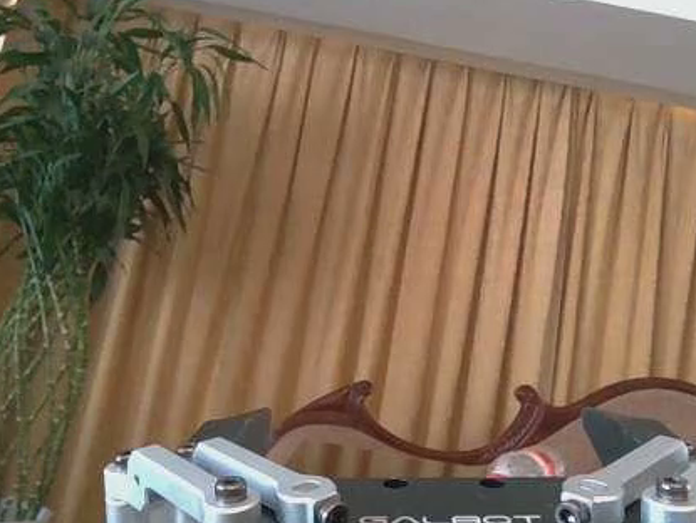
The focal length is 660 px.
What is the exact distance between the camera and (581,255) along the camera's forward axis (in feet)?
9.31

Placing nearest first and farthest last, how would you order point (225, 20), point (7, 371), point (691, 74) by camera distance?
1. point (7, 371)
2. point (691, 74)
3. point (225, 20)

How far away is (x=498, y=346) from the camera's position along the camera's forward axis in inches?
107.34

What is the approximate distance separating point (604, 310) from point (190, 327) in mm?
1779

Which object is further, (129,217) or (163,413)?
(163,413)

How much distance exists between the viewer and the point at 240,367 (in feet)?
9.09

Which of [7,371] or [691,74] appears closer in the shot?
[7,371]

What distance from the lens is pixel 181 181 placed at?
235.6cm

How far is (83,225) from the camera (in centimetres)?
210.1

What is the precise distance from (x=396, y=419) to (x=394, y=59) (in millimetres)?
1584

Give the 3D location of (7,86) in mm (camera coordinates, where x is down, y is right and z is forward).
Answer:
(-728, -1410, 2842)

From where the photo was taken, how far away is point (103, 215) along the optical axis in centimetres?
209.7

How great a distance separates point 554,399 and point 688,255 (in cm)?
90.3

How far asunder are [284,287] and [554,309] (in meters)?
1.16

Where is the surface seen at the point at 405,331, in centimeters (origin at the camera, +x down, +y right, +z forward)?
(29.3, 24.1, 276.4)

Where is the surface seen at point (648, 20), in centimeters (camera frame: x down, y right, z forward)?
(-83.1, 103.5, 220.9)

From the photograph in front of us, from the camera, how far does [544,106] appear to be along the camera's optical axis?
2.91m

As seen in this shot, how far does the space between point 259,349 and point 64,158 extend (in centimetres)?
112.6

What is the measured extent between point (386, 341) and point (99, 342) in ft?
3.83

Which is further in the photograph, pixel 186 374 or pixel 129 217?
pixel 186 374

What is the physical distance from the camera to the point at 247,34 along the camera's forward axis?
298.5cm

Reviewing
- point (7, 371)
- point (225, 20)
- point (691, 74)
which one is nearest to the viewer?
point (7, 371)

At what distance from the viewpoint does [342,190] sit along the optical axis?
113.19 inches
